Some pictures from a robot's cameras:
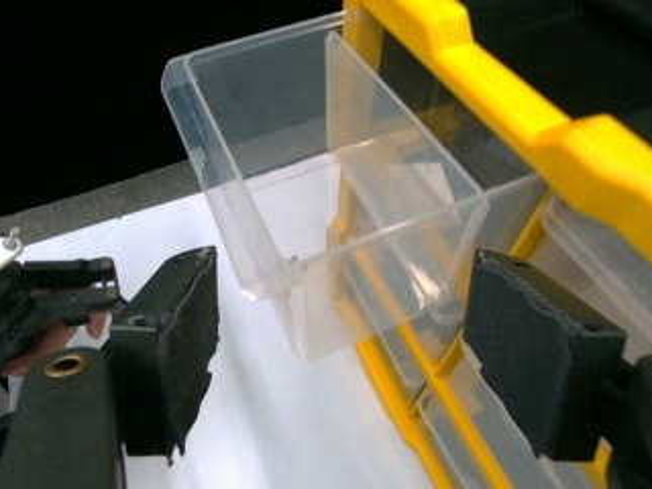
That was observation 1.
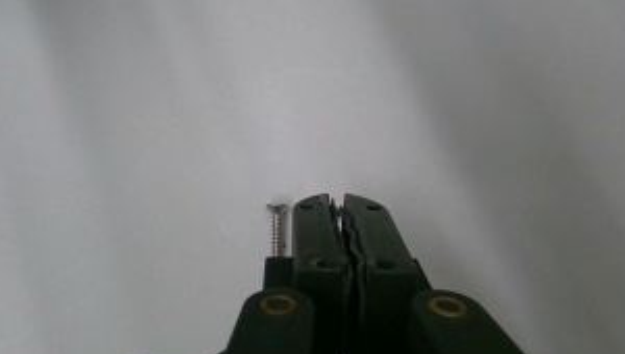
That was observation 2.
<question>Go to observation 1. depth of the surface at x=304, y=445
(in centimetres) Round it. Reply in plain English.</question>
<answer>37 cm.</answer>
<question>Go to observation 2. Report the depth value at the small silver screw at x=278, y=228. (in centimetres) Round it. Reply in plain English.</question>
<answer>The small silver screw at x=278, y=228 sits about 14 cm away.</answer>
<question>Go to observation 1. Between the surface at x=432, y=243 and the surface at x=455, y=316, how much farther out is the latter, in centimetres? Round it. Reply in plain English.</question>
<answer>That's about 7 cm.</answer>
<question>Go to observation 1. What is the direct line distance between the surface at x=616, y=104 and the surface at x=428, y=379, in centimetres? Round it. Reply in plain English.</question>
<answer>Somewhere around 20 cm.</answer>
